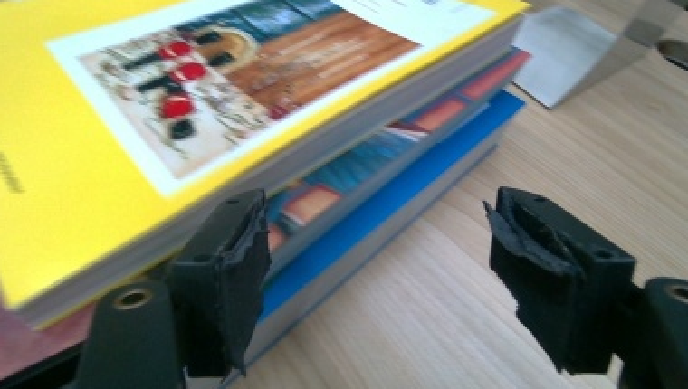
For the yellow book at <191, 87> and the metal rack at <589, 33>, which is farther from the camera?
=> I think the metal rack.
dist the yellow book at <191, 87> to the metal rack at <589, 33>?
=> About 32.9 cm apart.
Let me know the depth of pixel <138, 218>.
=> Close to 10.6 cm.
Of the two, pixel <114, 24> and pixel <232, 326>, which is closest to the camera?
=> Pretty sure it's pixel <232, 326>.
